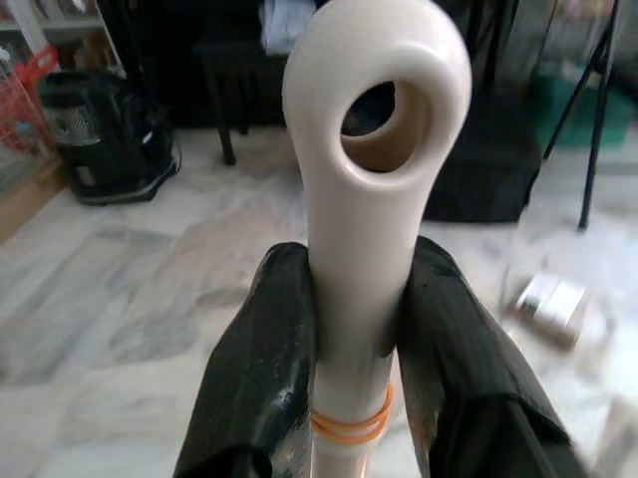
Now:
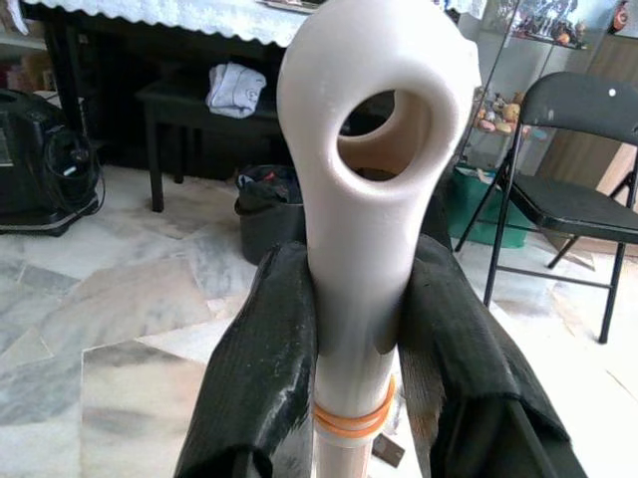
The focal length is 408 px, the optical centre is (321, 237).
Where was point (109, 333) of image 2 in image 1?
[212, 279]
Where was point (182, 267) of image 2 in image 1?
[265, 213]
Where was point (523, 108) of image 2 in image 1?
out of view
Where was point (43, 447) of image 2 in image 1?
[180, 377]
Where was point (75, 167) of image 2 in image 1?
[152, 132]
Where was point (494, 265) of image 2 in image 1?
[592, 169]
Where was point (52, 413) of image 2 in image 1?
[181, 349]
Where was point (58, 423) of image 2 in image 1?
[188, 357]
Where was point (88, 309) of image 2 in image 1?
[189, 260]
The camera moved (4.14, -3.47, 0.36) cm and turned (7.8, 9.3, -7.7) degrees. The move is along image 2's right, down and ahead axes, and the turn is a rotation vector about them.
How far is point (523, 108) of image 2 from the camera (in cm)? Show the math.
Same point in image 1: out of view, so can't triangulate
Depth ≈ 130.2 cm
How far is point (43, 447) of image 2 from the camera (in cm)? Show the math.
Same point in image 1: (180, 377)
Lens distortion: small
Without the rotation = (180, 377) rotated by (-7.8, -9.3, 7.7) degrees = (65, 429)
Shift in x = 65 - 43 = 22 px
Pixels from centre = 65 - 321 = -256 px
Depth = (focal length · move right - pixels from centre · move ahead) / shift = (408 · 4.14 - (-256) · 0.36) / 22 = (1689.12 - (-92.16)) / 22 = 1781.28 / 22 = 81.0 cm
